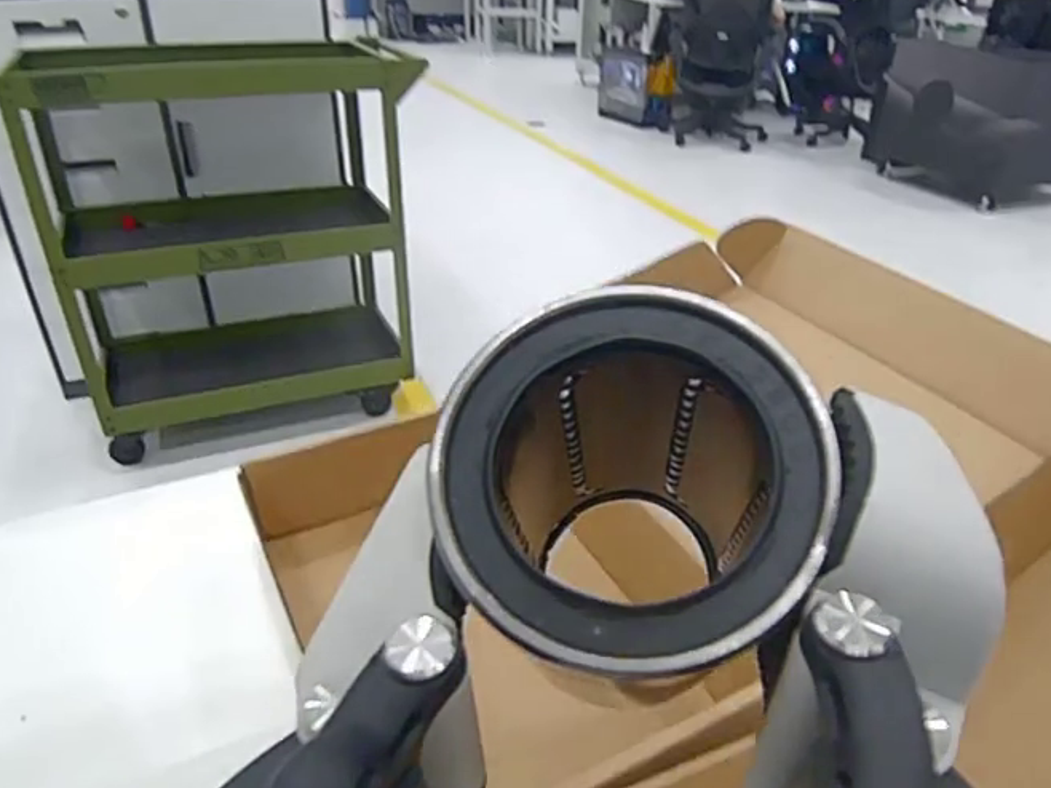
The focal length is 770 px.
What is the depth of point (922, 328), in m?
0.51
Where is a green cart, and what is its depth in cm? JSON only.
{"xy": [205, 363], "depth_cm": 162.7}
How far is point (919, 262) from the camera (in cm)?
241.8
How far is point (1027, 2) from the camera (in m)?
2.62
